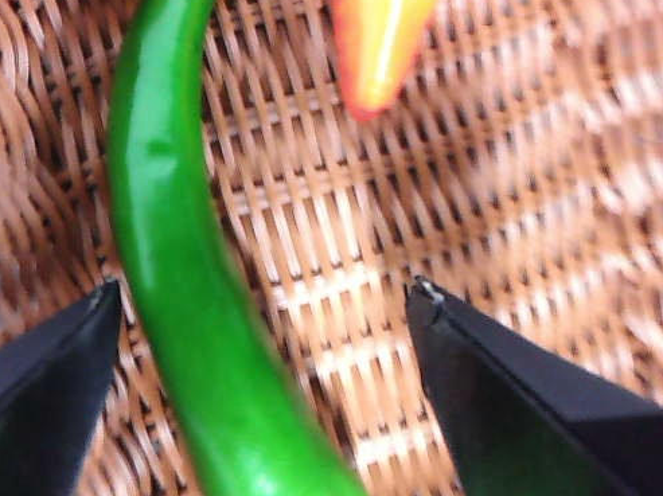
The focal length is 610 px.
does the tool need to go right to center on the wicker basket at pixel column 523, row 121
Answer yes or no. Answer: Yes
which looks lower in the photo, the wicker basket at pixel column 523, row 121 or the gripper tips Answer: The gripper tips
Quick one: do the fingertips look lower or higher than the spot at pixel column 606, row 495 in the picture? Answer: Higher
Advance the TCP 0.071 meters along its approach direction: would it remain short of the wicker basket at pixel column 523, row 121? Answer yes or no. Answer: No
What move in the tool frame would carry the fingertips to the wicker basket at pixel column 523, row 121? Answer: Right by 0.071 meters, up by 0.027 meters, forward by 0.047 meters
